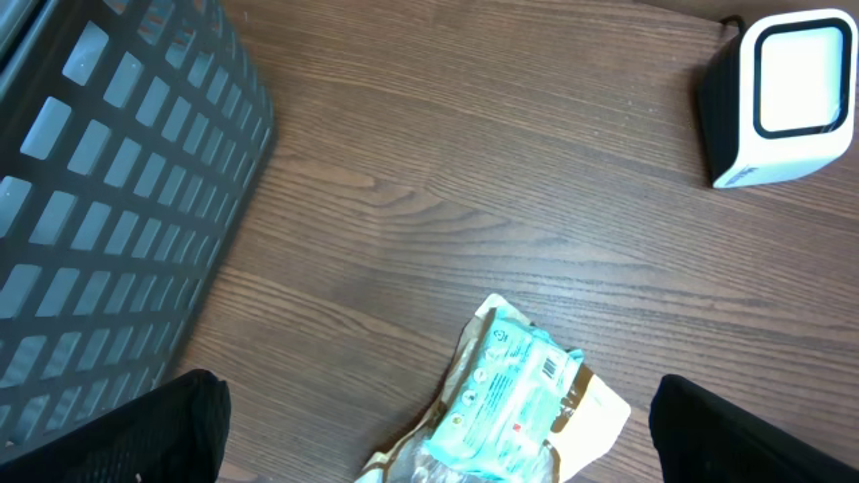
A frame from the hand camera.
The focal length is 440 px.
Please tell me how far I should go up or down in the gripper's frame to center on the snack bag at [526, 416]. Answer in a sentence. It's 7.7 in down in the gripper's frame.
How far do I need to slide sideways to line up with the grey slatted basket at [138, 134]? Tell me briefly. Roughly 6.2 in left.
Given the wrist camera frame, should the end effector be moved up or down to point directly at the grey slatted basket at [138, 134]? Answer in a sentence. Go up.
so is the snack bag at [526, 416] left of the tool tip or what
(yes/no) No.
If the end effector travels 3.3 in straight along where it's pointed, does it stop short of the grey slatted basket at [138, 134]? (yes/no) Yes.
